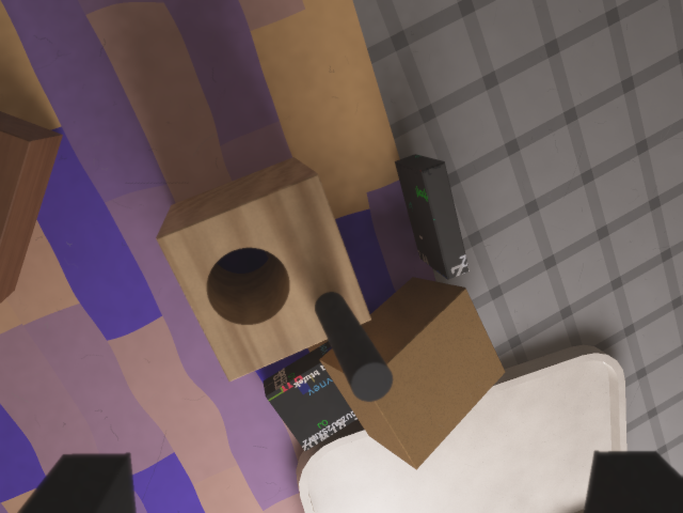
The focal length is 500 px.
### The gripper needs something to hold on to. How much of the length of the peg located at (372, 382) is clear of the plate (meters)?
0.061

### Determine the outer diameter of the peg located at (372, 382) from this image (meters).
0.013

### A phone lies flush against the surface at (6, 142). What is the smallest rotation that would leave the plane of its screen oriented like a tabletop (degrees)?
0

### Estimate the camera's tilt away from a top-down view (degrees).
21

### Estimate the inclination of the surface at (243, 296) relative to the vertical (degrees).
0

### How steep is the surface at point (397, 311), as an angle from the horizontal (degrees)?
90

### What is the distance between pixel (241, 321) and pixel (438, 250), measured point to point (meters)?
0.103

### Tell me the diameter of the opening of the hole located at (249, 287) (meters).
0.033

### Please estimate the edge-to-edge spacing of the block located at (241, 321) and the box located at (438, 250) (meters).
0.047

